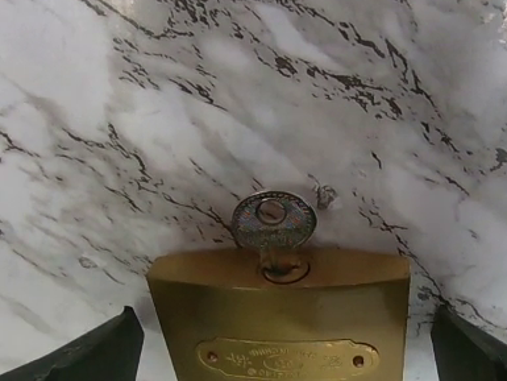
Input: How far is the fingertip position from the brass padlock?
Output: That's about 18 millimeters.
